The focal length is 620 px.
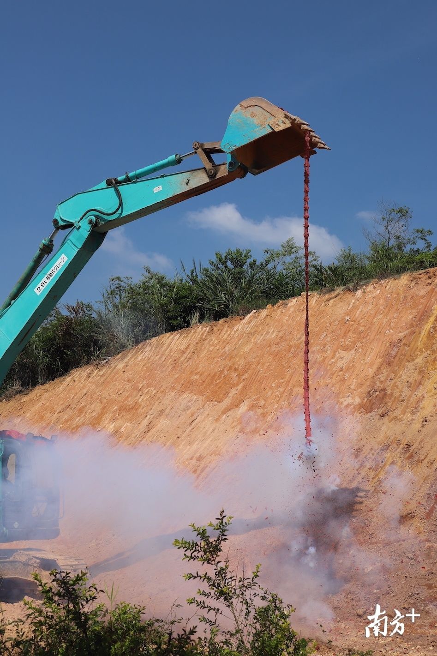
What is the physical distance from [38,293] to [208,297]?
12.4 metres

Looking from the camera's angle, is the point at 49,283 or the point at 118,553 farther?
the point at 118,553

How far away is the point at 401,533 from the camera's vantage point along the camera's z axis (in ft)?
30.2

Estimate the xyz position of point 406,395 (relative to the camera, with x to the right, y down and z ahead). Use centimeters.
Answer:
(364, 131, 1201)

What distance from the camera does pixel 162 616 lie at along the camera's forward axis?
26.6 ft

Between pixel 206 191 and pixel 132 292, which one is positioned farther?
pixel 132 292

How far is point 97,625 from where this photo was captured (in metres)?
5.54

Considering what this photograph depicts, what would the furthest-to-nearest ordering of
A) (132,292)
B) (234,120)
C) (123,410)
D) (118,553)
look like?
1. (132,292)
2. (123,410)
3. (118,553)
4. (234,120)

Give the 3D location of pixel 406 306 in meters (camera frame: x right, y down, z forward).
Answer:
(4.27, -0.49, 14.08)

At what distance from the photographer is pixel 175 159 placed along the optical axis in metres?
9.38

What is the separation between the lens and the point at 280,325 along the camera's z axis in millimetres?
17156

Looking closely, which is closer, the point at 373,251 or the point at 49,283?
the point at 49,283

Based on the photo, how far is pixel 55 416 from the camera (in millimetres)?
22859

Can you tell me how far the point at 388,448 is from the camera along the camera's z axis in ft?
36.7

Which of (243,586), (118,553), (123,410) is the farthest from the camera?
(123,410)

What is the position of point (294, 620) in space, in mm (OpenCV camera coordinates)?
(948, 3663, 7758)

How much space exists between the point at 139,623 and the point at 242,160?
6.06 meters

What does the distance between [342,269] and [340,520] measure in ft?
30.4

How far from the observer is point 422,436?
1091 centimetres

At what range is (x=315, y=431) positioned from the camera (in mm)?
12828

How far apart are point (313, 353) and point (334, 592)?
24.0 feet

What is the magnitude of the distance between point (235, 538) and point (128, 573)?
191cm

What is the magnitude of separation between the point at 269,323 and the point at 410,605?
34.9 ft
